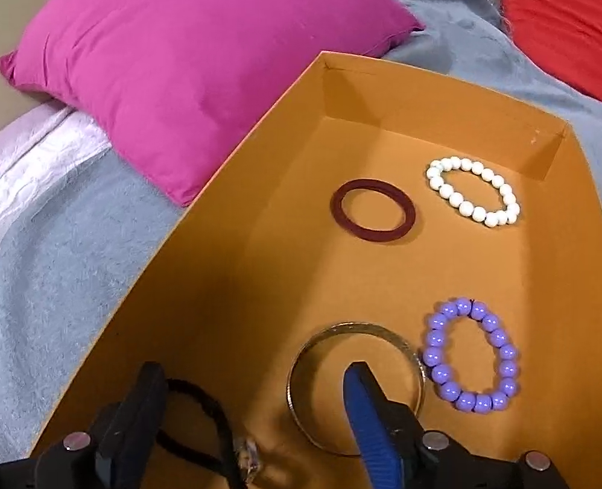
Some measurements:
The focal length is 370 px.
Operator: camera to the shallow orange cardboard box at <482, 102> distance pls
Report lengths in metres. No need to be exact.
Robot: 0.24 m
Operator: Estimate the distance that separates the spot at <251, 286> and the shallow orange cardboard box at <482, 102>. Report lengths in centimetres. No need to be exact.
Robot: 21 cm
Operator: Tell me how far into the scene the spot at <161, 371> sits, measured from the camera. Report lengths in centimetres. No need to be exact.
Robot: 11 cm
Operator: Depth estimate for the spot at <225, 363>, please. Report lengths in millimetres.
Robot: 162 mm
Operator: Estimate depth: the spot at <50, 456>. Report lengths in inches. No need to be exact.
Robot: 2 in
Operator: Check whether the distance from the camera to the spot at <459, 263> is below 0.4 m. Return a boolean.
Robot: true
